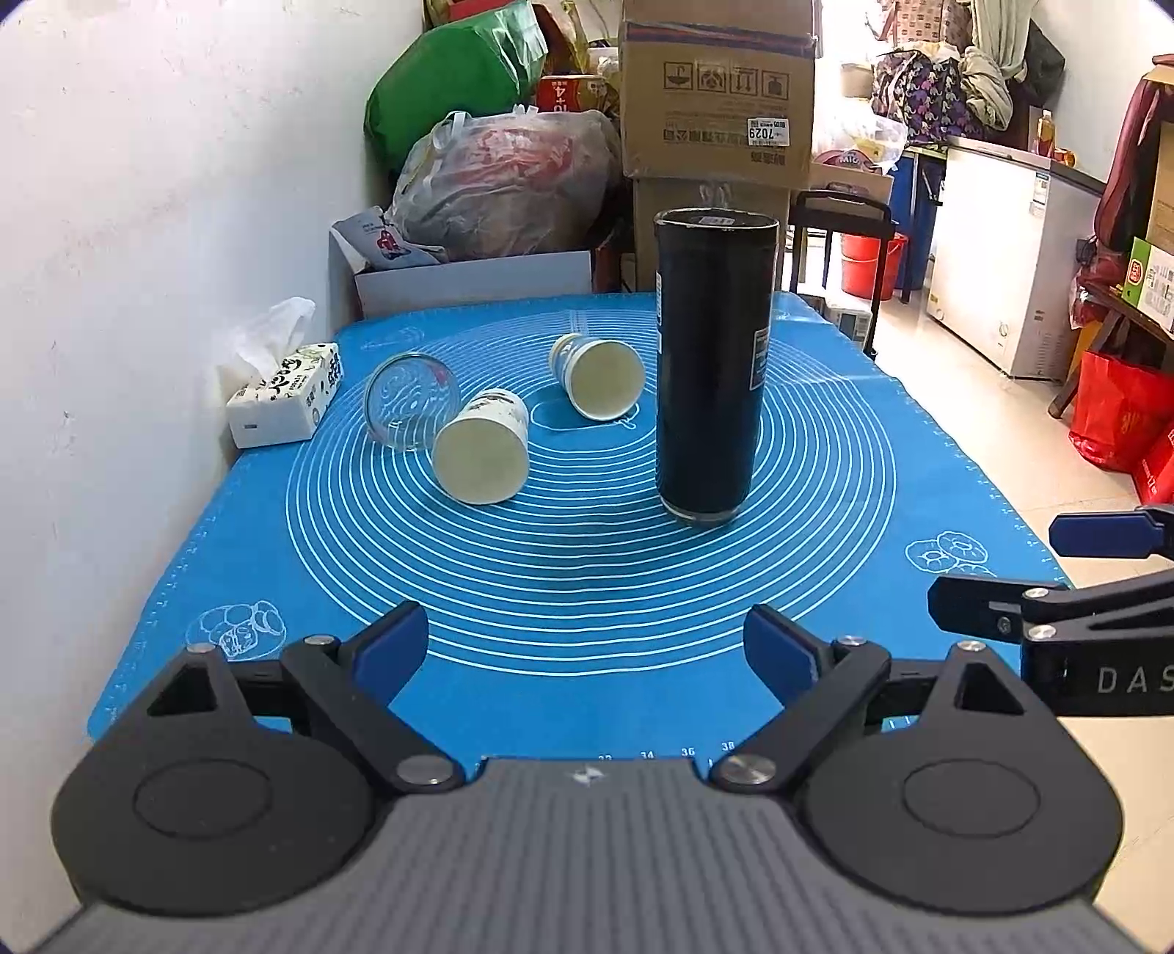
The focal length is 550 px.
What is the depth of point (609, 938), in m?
0.035
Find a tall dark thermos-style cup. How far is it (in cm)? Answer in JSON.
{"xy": [719, 256], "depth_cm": 25.3}
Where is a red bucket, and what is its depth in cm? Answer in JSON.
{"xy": [858, 249], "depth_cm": 205.8}
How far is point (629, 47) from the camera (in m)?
0.538
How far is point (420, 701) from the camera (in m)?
0.260
